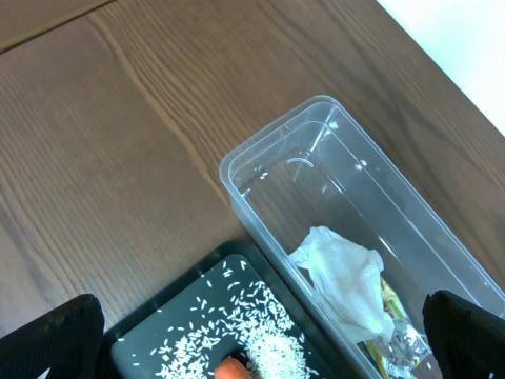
Input: Identify whether the carrot is left or right of the gripper in the image.
Output: left
Input: Are the gripper fingertips closer than 6.4 inches to the white tissue? Write 1 for yes and 0 for no.
Output: 0
Input: Is the carrot still farther away than 7.6 inches along the line the tool tip is pointing? Write 1 for yes and 0 for no.
Output: 0
